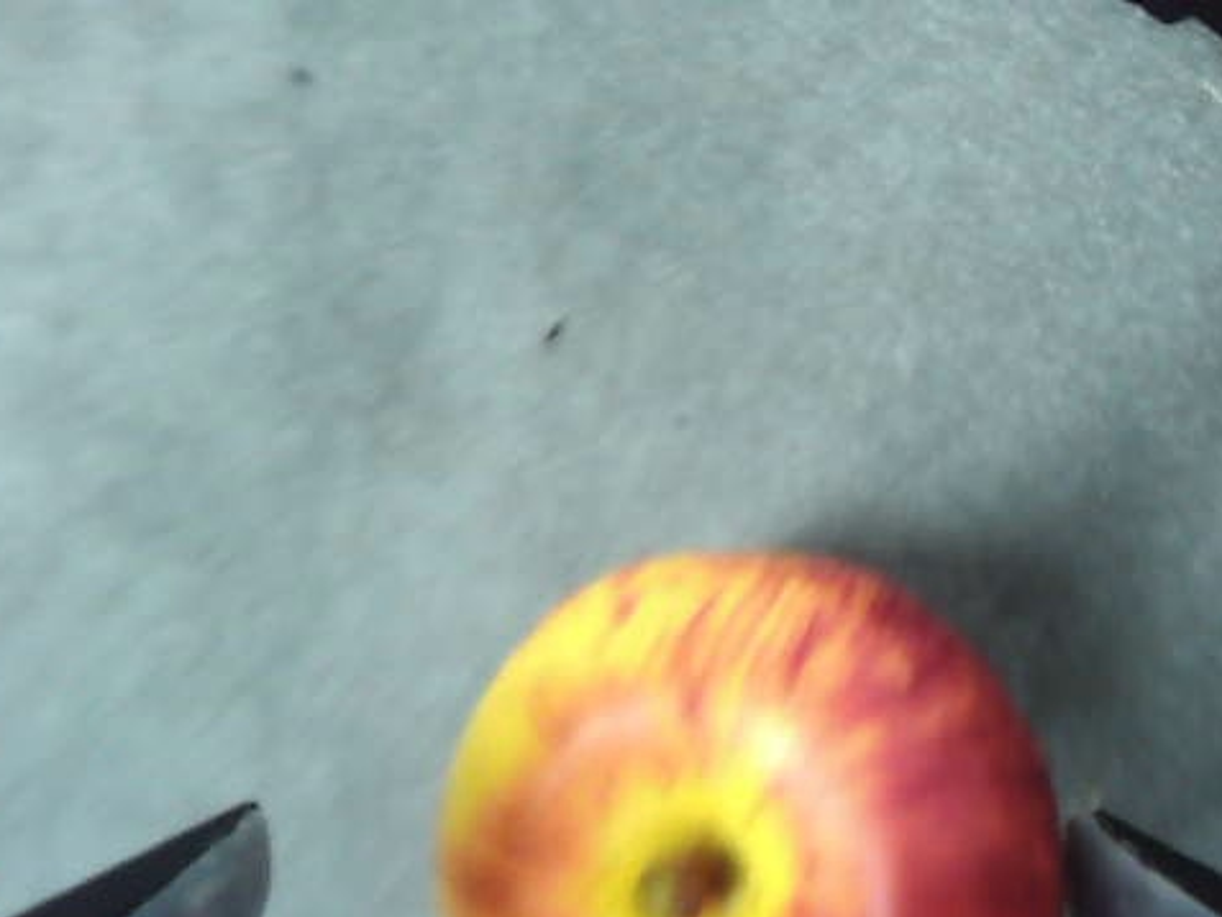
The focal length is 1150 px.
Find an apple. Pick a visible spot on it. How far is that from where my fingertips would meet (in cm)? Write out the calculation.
Where the fingertips would meet: at (680, 834), depth ≈ 13.4 cm
Apple: at (749, 833), depth ≈ 11.5 cm
Forward = object depth − fingertip depth = 11.5 − 13.4 = -1.9 cm
Right of the fingertips ≈ 0.7 cm
Down from the fingertips ≈ -0.4 cm
Total distance = √(forward² + right² + down²) = √((-1.9)² + 0.7² + (-0.4)²) = 2.1 cm
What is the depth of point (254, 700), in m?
0.194
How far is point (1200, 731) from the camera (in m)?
0.165
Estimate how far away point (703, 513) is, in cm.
18.3
